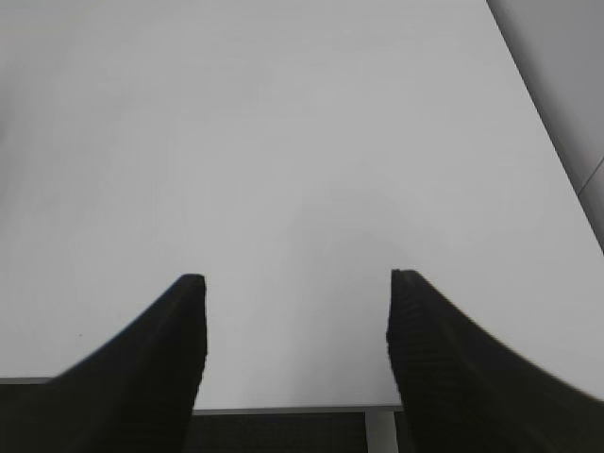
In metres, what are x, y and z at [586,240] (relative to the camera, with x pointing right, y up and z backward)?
(0.255, -0.028, -0.421)

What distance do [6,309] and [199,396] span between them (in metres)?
0.18

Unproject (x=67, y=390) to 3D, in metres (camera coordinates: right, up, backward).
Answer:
(-0.036, -0.027, -0.070)

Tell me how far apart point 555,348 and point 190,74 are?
1.531ft

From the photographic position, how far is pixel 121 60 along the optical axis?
565 millimetres

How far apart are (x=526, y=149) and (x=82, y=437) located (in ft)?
1.67

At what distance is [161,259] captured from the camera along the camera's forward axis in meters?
0.40

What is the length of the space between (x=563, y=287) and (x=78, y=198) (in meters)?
0.44

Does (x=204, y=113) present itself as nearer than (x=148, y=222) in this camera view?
No

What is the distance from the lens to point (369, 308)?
1.246 feet

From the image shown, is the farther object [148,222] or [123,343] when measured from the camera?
[148,222]

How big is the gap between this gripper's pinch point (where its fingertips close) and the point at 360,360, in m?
0.25

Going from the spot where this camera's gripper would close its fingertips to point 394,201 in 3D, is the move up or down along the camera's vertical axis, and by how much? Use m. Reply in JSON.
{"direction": "up", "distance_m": 0.033}

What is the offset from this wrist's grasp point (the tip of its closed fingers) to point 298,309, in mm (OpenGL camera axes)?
(-3, -56, -257)

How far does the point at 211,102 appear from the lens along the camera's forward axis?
1.720 ft

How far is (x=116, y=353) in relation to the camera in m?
0.08

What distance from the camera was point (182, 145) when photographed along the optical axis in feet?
1.59

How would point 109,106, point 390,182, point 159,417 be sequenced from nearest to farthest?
point 159,417 → point 390,182 → point 109,106

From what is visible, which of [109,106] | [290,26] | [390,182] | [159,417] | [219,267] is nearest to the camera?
[159,417]

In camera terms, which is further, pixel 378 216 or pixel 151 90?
pixel 151 90

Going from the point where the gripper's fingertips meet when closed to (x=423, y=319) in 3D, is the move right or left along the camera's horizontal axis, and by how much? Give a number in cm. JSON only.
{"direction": "right", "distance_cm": 2.5}

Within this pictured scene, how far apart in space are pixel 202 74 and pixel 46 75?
0.18m

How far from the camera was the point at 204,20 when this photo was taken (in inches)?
24.34

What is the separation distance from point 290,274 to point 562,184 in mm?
285

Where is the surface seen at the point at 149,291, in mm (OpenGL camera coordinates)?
(-128, -68, -386)

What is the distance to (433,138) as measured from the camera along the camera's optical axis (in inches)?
19.47

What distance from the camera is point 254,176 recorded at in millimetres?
461
